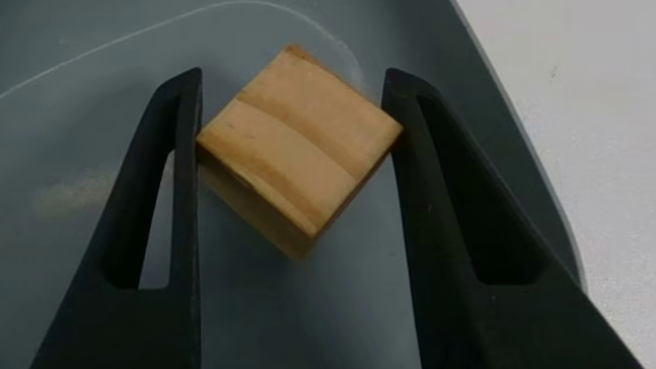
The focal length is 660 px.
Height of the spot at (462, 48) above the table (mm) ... 22
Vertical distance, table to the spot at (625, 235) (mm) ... 0
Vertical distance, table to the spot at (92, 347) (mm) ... 74
